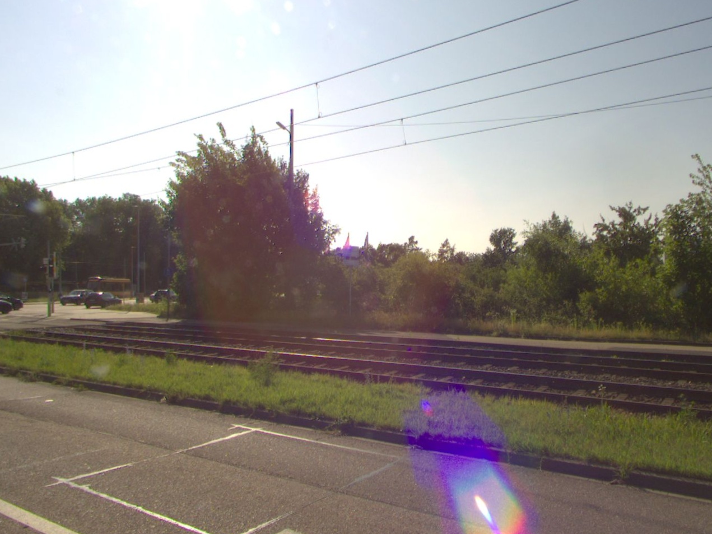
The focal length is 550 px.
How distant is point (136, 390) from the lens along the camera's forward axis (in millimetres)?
8527

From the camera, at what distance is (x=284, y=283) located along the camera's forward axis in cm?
3070

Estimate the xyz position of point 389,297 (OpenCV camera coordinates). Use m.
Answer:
(1.56, 1.43, 26.14)

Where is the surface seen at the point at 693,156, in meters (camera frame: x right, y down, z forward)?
(11.01, -3.47, 17.66)

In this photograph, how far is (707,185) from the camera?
688 inches

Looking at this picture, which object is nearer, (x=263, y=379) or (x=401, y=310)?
(x=263, y=379)

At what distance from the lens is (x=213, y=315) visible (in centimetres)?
3224

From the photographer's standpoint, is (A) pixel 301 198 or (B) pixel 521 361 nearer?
(B) pixel 521 361

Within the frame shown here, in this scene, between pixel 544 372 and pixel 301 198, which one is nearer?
pixel 544 372

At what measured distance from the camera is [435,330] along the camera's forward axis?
2277cm

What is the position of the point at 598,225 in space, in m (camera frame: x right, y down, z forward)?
(16.76, -2.74, 37.53)

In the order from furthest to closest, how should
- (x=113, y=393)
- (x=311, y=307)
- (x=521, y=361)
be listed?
1. (x=311, y=307)
2. (x=521, y=361)
3. (x=113, y=393)

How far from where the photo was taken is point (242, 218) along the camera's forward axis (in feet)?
99.5

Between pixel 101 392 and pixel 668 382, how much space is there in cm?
997

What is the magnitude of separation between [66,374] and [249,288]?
22998 millimetres

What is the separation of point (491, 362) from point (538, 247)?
13.2 meters

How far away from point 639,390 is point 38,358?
1175 cm

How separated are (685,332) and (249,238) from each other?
70.8ft

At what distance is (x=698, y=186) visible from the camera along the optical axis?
1775 centimetres

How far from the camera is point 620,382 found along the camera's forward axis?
986 cm

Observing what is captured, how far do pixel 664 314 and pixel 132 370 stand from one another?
17.4m

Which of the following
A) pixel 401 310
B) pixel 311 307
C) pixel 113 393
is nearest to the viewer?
pixel 113 393

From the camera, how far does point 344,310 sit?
26.9 meters
